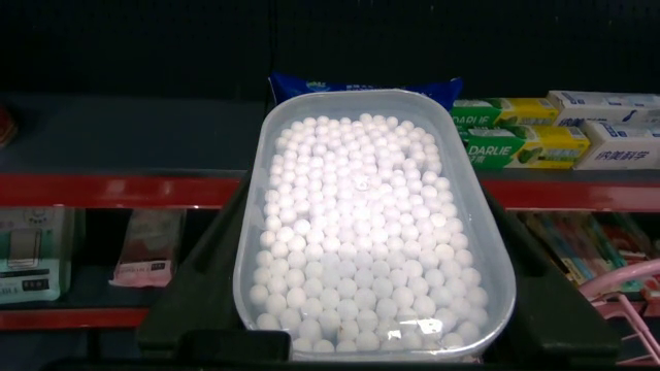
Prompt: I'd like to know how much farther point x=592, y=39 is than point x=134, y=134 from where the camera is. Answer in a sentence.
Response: How much farther point x=592, y=39 is than point x=134, y=134 from the camera: 7.2 inches.

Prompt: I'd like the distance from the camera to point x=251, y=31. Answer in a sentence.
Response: Relative to the camera, point x=251, y=31 sits at a depth of 22.1 inches.

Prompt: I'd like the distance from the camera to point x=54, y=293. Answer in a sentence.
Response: The camera sees point x=54, y=293 at a depth of 26.8 inches.

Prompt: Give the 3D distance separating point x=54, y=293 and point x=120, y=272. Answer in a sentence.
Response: Between point x=54, y=293 and point x=120, y=272, the distance is 4.9 inches.

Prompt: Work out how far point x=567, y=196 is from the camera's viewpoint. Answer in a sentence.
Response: Relative to the camera, point x=567, y=196 sits at a depth of 16.6 inches.

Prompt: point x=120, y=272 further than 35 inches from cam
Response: No

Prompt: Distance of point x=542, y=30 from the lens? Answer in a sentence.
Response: The depth of point x=542, y=30 is 23.1 inches.

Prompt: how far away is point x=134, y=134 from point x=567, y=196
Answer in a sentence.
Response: The estimated distance from point x=134, y=134 to point x=567, y=196 is 21.5 inches.

